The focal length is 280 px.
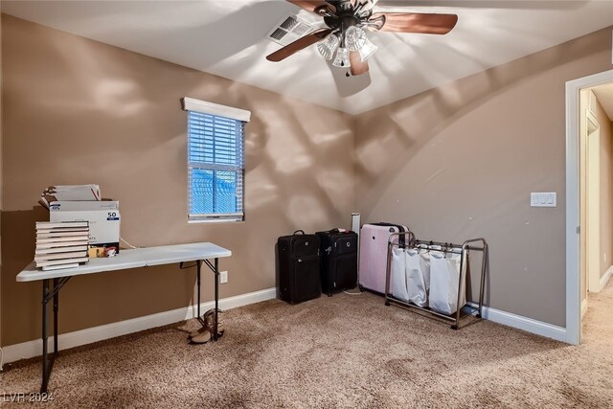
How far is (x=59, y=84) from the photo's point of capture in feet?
7.15

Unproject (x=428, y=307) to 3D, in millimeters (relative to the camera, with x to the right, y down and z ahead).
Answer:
(1251, 1060, 2904)

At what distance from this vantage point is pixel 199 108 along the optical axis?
2783 mm

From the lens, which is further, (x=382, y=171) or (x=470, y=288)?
(x=382, y=171)

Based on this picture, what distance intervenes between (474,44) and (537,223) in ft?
5.24

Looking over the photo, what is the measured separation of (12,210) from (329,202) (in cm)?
306

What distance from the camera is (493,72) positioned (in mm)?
2699

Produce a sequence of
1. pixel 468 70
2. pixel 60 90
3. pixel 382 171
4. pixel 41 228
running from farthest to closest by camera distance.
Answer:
pixel 382 171
pixel 468 70
pixel 60 90
pixel 41 228

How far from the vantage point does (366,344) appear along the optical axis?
2.24 m

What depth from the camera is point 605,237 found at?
13.0 feet

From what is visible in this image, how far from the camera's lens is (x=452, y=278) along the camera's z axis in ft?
8.53

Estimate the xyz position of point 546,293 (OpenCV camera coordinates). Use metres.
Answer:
(2.02, 0.75, 2.38)

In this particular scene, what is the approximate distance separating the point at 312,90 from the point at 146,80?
5.60 ft

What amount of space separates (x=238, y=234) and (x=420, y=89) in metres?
2.61

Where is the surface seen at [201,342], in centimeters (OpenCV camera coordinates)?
(-83, 109, 223)

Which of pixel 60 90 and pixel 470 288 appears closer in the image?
pixel 60 90

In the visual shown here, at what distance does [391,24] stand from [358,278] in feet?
9.41

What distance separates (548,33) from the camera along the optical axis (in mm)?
2172

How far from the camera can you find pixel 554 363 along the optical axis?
6.48 feet

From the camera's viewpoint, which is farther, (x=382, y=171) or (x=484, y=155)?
(x=382, y=171)

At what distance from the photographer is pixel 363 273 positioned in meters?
3.57

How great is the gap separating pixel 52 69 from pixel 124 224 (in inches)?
50.5

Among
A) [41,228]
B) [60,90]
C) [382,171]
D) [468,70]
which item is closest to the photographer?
[41,228]
